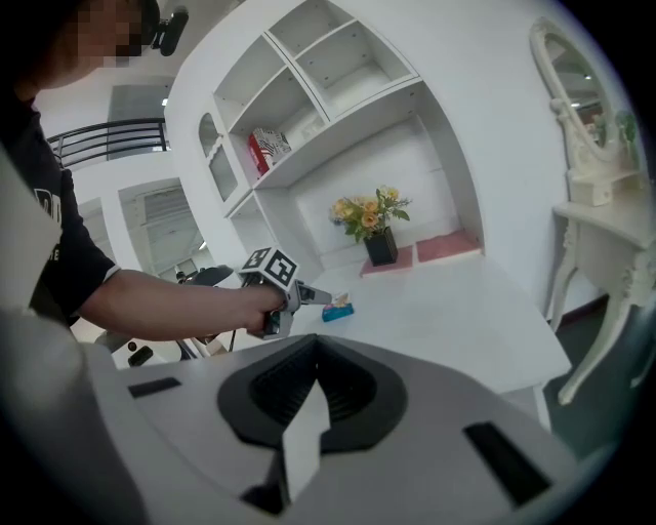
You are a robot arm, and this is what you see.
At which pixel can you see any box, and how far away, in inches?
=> x=337, y=309, 16.3 inches
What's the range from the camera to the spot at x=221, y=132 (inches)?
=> about 20.1 inches
